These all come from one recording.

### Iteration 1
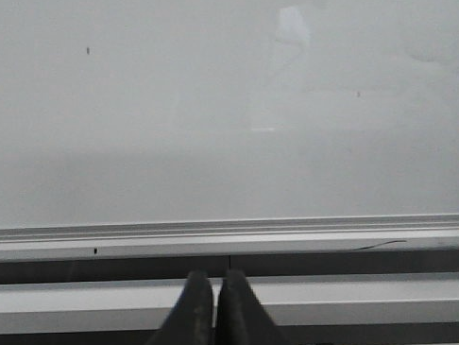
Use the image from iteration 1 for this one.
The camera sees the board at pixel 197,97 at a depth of 193 millimeters.
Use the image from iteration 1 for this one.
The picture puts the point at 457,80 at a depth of 188 millimeters.

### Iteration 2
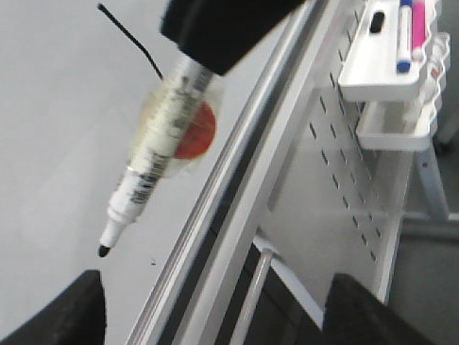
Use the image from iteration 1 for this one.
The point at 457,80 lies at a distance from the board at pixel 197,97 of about 103 millimeters.
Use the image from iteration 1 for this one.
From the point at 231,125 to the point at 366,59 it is 59 millimeters.
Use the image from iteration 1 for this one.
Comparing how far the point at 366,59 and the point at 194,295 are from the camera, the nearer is the point at 194,295.
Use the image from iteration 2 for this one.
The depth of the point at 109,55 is 248 millimeters.
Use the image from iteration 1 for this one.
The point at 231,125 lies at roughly 199 millimeters from the camera.
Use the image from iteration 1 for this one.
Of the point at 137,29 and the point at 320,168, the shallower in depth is the point at 137,29.
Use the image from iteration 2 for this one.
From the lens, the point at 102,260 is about 240 millimeters away.
